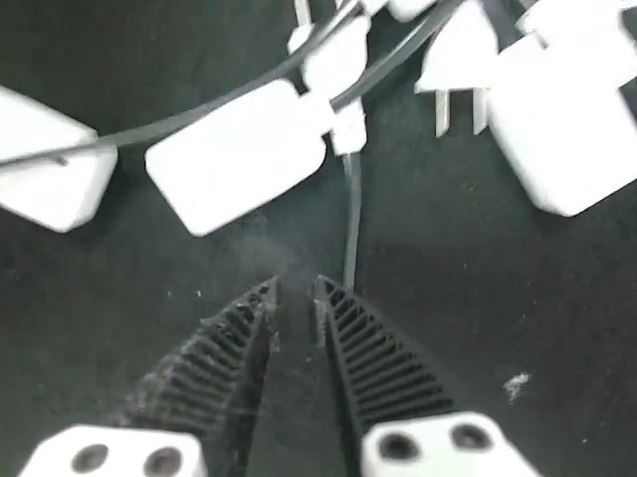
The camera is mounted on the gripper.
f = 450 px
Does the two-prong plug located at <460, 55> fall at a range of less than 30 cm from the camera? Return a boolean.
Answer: True
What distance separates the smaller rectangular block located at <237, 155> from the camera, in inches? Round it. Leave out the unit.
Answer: 5
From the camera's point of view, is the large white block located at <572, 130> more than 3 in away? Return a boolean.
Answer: True
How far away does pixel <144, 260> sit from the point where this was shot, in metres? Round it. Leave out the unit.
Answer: 0.16
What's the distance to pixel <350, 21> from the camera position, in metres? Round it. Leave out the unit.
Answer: 0.14
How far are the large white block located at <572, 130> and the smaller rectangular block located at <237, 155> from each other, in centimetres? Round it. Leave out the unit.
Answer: 10
